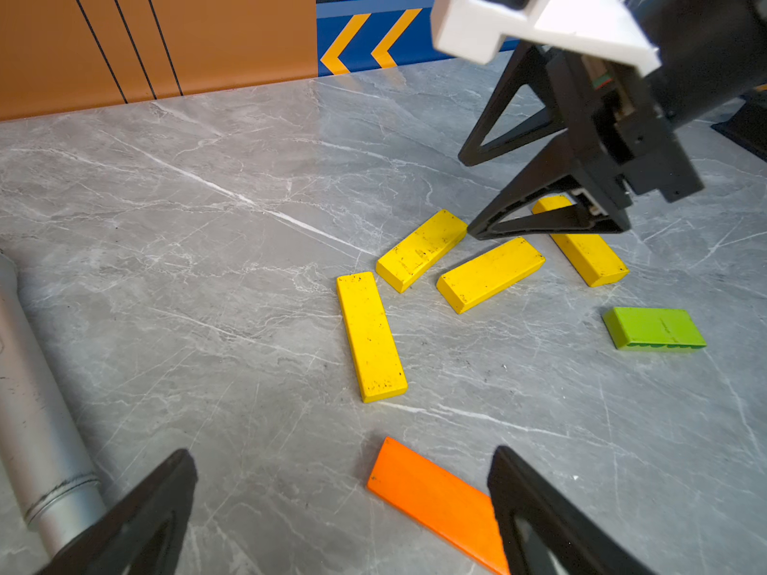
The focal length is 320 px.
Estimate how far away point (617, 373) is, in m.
0.235
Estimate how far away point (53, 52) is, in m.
0.384
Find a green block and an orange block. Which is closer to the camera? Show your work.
Green block: at (643, 328), depth: about 24.1 cm
Orange block: at (423, 489), depth: about 18.0 cm
Comparison: 18.0 < 24.1
Closer: orange block
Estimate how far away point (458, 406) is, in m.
0.218
